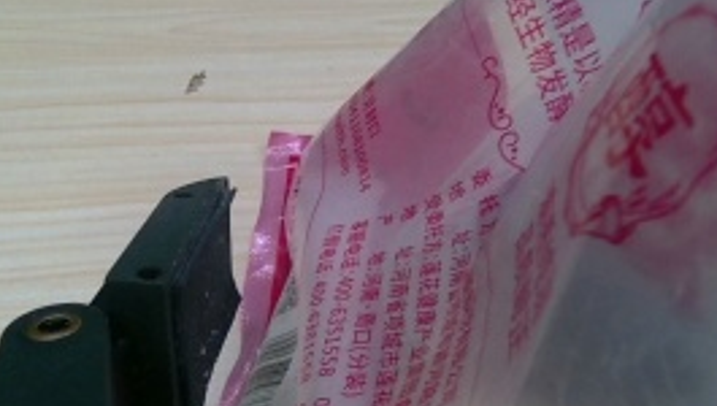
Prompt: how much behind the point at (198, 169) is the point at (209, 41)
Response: 52 mm

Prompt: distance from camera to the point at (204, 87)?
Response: 242 mm

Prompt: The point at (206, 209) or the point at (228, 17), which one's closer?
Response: The point at (206, 209)

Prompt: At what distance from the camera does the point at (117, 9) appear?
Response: 271 mm

